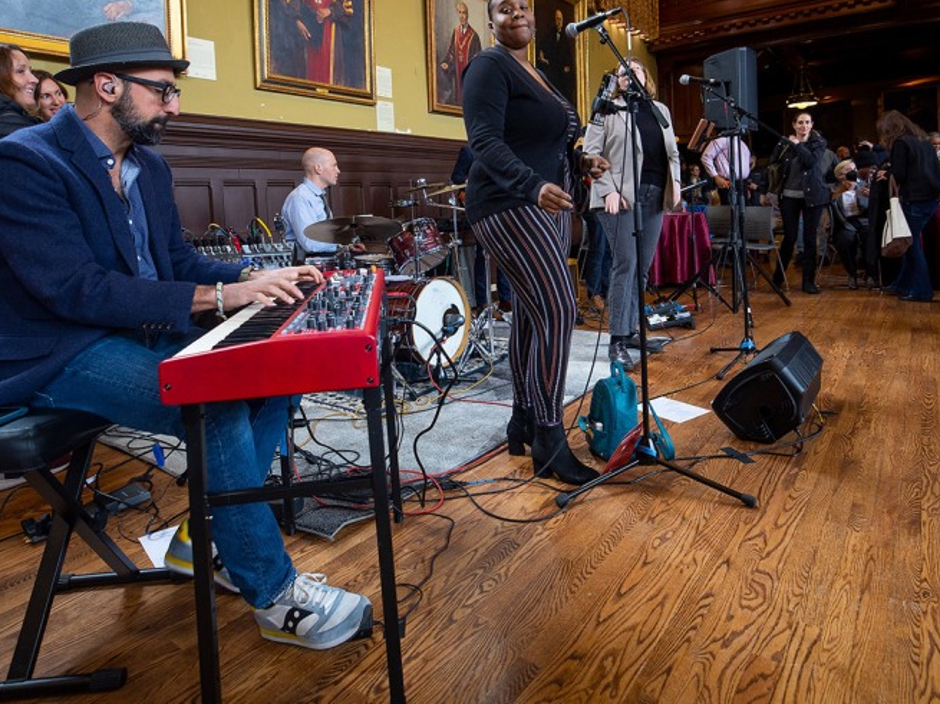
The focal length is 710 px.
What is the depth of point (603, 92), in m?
2.420
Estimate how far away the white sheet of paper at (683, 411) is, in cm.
327.3
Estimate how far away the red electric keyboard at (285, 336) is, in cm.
113.7
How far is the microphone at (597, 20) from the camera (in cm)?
211.3
